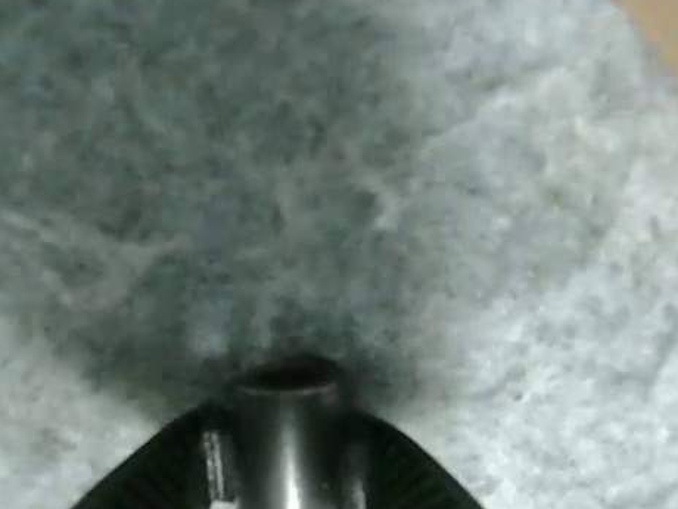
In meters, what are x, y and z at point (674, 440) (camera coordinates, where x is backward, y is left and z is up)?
(-0.127, -0.064, -0.035)

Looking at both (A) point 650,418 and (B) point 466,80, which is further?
(A) point 650,418

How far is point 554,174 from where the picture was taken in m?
0.11

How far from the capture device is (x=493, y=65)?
104 mm

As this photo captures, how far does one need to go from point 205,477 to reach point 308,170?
0.05 meters

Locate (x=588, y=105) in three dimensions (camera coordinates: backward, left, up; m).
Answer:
(-0.107, -0.039, 0.023)

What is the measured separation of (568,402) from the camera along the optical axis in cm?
12.2

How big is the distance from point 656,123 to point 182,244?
0.257ft

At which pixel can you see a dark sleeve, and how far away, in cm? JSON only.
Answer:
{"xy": [288, 472], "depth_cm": 10.8}

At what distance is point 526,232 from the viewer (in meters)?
0.11

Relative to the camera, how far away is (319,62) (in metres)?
0.10

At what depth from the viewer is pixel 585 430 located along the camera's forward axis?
0.12m

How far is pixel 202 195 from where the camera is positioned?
10.5 cm

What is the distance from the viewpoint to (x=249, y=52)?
10.0 cm

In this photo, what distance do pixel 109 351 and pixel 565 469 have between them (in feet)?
0.29

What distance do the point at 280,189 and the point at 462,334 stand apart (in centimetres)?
4.1
